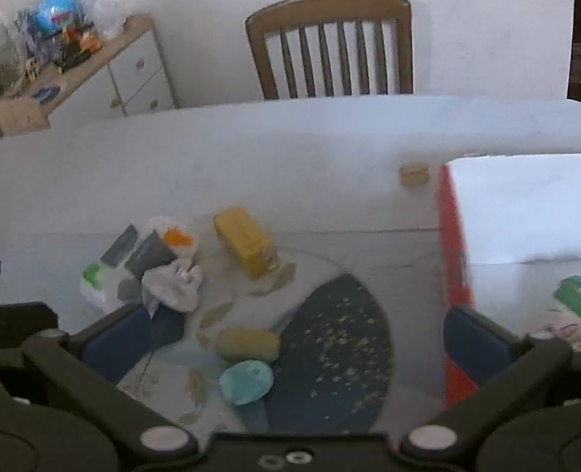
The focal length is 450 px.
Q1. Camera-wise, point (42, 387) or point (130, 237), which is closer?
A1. Point (42, 387)

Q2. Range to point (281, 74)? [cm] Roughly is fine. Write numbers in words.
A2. One hundred twenty-nine centimetres

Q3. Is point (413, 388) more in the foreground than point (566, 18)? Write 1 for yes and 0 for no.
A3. 1

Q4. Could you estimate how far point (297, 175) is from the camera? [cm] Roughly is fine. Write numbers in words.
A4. Fifty-three centimetres

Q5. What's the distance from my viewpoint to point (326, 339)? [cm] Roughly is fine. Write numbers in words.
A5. Thirty-five centimetres

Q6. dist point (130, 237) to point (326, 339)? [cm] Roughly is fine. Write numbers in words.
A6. Twenty centimetres

